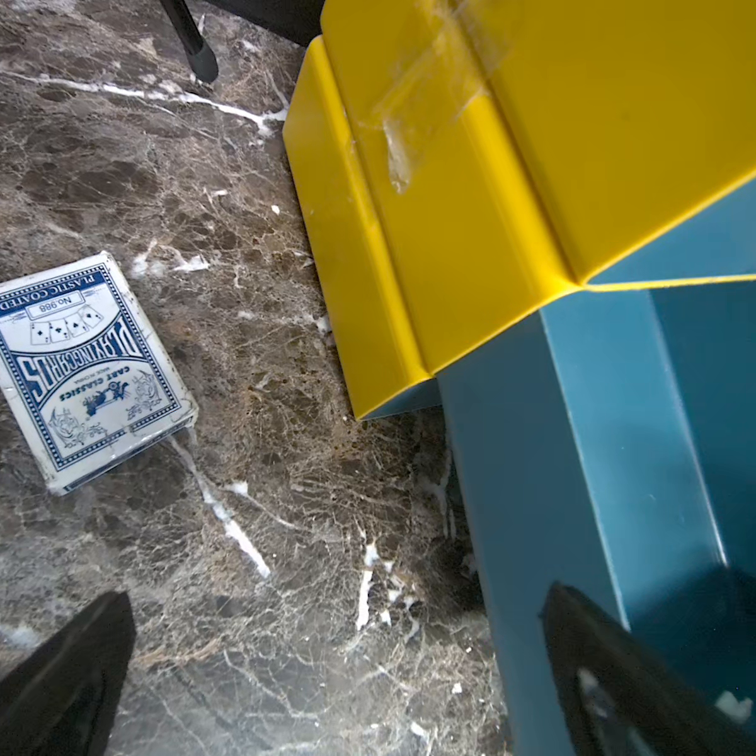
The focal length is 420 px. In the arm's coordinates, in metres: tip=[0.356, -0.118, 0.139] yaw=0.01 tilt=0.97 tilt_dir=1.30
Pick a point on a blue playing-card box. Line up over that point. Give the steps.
Blue playing-card box: at (78, 372)
Where the gripper would land: (232, 595)
Offset right in the image ≈ -0.080 m
Offset up in the image ≈ 0.085 m
Image right, in the arm's axes = (cos(yaw), sin(yaw)) = (cos(0.01), sin(0.01)) = (1.000, 0.010)
Image up, in the arm's axes = (-sin(yaw), cos(yaw)) = (-0.010, 1.000)
Move = offset right × image right + offset up × image up = -0.080 × (1.000, 0.010) + 0.085 × (-0.010, 1.000) = (-0.081, 0.084) m
Target = tip + move = (0.356, -0.118) + (-0.081, 0.084) = (0.275, -0.034) m
Distance to move = √((-0.081)² + 0.084²) = 0.117 m
Lined up already (within 0.02 m)? 0.117 ≥ 0.02, so no
